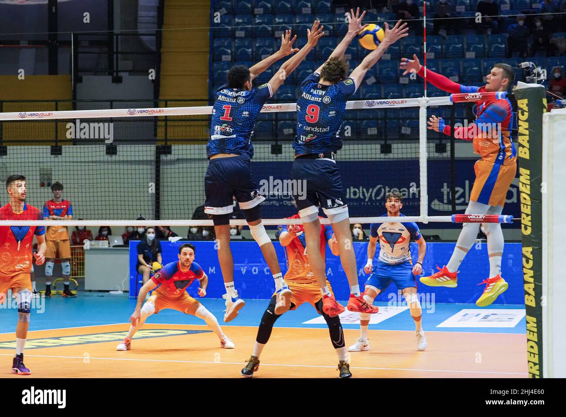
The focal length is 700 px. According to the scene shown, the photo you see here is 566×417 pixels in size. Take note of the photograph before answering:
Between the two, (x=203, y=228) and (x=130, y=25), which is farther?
(x=130, y=25)

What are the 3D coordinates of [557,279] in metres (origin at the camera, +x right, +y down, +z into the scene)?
(2.30, 0.59, 5.92)

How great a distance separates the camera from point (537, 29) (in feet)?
64.6

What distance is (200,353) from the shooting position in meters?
11.4

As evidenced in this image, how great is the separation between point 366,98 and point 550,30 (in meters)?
5.51

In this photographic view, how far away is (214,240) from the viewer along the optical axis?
1789 centimetres

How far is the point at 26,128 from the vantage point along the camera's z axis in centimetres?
2056

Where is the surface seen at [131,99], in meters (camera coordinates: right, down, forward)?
(-4.73, -3.41, 22.02)

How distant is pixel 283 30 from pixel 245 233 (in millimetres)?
6109

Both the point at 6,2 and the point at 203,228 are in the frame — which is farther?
the point at 6,2

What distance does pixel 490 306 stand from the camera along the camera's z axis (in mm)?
16531

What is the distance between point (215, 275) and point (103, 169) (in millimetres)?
4341

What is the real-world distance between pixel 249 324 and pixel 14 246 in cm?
619

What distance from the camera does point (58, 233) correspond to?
18.1 meters

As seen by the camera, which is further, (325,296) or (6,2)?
(6,2)

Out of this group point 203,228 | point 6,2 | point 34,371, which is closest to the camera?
point 34,371

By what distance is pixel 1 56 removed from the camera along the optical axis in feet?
75.4

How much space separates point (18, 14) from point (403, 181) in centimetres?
1406

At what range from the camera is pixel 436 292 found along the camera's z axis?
55.8 ft

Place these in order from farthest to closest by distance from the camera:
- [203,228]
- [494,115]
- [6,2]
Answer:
[6,2] → [203,228] → [494,115]

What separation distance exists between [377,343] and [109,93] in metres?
13.5

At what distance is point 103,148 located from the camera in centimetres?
1920
